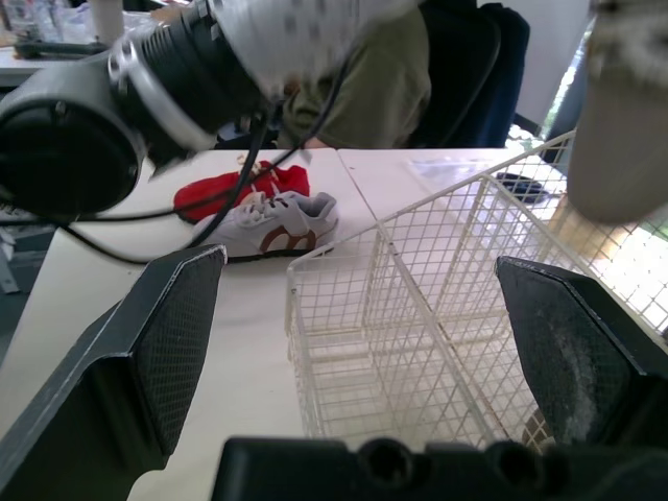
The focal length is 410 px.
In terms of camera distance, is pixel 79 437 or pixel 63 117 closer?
pixel 79 437

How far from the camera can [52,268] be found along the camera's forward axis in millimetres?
389

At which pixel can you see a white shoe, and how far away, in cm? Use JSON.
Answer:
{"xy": [277, 219], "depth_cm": 40.4}

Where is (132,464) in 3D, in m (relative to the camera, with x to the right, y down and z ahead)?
(-0.033, 0.034, 0.064)

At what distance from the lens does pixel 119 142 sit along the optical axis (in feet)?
0.640

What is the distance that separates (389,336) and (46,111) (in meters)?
0.285

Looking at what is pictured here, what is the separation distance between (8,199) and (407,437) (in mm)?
280

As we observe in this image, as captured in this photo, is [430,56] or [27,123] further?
[430,56]

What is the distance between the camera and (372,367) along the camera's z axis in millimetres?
331

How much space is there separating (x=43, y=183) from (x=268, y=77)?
0.403ft

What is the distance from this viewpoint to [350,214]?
1.662 ft

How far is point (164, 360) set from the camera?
67 mm

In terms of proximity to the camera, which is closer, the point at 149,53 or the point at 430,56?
the point at 149,53

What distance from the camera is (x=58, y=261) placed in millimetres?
397

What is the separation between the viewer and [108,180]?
0.201 meters

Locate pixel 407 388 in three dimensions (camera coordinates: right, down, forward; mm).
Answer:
(57, 107, 317)

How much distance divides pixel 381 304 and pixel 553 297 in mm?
280

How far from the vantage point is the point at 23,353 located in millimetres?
316
